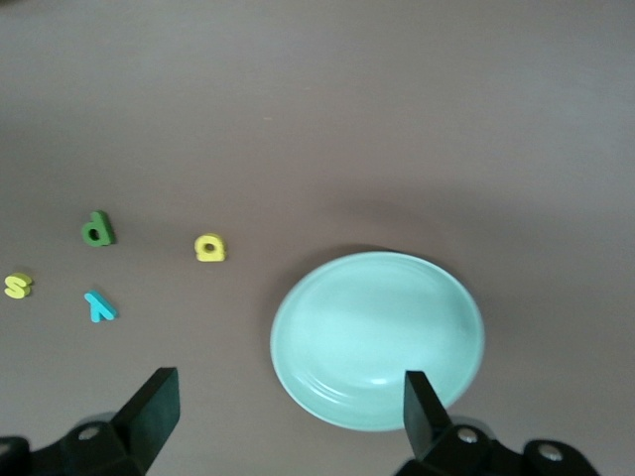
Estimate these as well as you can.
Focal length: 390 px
<question>Point (375, 338) and point (338, 38): which of them is farther from the lens?</question>
<answer>Point (375, 338)</answer>
<question>Who's closer to the camera, point (101, 168) or point (133, 404)?</question>
<answer>Point (133, 404)</answer>
<question>Which one's nearer, point (564, 404) or point (536, 232)?</question>
<answer>Point (536, 232)</answer>
<question>Work out how far point (451, 376) is from the camera's viewpoint.</question>
<answer>38 centimeters</answer>
<question>Next, the distance between point (133, 404) and point (375, 338).</question>
<answer>29 centimeters</answer>
